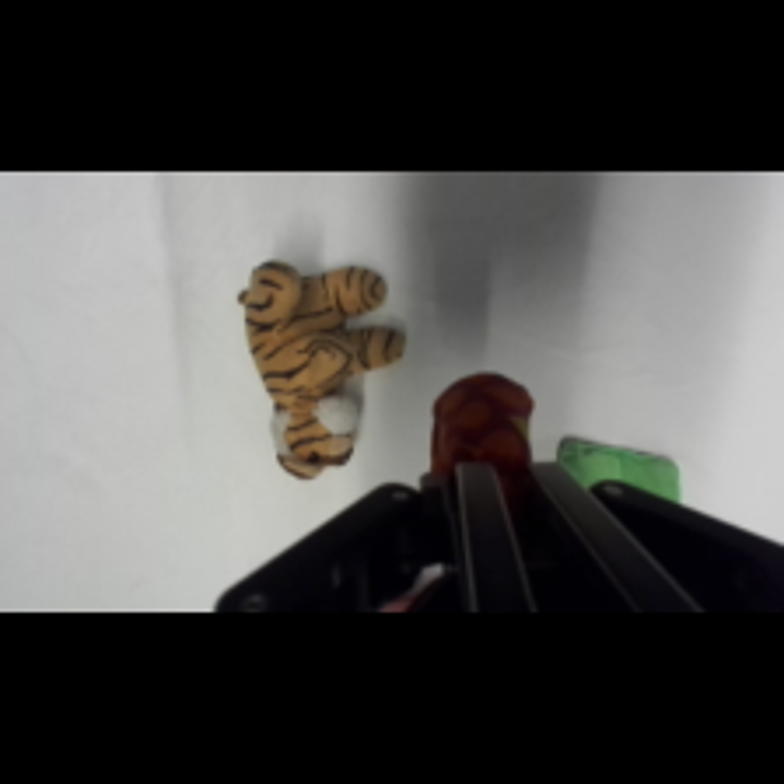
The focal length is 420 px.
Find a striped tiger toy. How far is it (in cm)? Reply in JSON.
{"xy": [313, 362], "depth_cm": 23.9}
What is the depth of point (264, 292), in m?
0.223
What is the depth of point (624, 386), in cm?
29.2
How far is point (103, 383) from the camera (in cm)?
31.9
